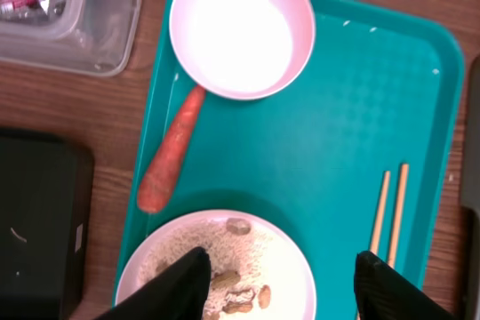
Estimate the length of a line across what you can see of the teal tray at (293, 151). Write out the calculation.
True span ≈ 29.9 cm
Edges: (144, 122), (442, 181)
Apparent span = √((442 - 144)² + (181 - 122)²) = 304 px
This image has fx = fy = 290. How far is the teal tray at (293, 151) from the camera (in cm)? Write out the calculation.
Depth = focal length × true span / apparent span = 290 × 29.9 / 304 = 28.5 cm
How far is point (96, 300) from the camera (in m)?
0.280
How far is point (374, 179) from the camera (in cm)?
30.5
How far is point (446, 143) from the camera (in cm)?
29.6
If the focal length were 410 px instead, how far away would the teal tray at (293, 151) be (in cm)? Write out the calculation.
Depth = focal length × true span / apparent span = 410 × 29.9 / 304 = 40.3 cm
